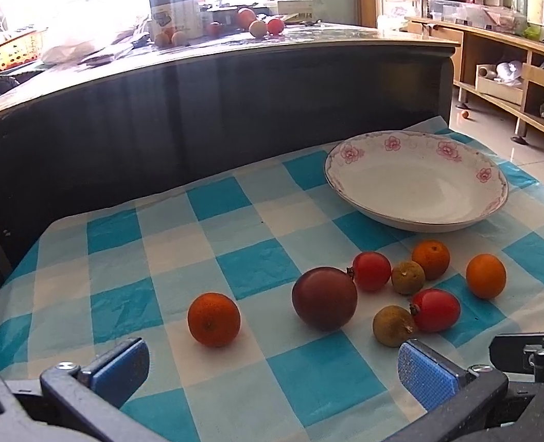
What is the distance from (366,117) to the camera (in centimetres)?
45.8

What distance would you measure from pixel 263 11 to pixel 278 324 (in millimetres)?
890

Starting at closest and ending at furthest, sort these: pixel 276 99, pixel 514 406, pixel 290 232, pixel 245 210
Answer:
pixel 514 406 < pixel 290 232 < pixel 245 210 < pixel 276 99

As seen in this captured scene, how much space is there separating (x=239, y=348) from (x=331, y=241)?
0.425 ft

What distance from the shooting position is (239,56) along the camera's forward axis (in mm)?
372

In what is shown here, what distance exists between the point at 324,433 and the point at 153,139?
12.99 inches

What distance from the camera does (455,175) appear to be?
377 millimetres

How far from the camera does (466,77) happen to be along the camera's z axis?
144.7 cm

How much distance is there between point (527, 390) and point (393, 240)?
0.248 m

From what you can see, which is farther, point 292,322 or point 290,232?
point 290,232

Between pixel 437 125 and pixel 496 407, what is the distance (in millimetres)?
474

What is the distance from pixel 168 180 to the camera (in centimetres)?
42.1

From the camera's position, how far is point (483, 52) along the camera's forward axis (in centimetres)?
137.3

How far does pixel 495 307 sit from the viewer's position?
9.62 inches

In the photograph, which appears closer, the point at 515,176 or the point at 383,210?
the point at 383,210

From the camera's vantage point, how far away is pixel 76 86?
33.4 centimetres

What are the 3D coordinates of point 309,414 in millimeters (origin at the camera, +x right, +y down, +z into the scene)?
(21, 109, 197)

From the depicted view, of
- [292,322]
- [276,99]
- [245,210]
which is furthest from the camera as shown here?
[276,99]

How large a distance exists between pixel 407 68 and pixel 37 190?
1.528 feet

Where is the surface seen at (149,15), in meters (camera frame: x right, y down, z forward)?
(-0.231, -0.396, 0.631)

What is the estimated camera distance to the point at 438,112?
0.486 m

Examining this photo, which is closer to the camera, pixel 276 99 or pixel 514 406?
pixel 514 406

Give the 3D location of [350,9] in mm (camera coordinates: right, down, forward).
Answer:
(600, -1649, 2611)
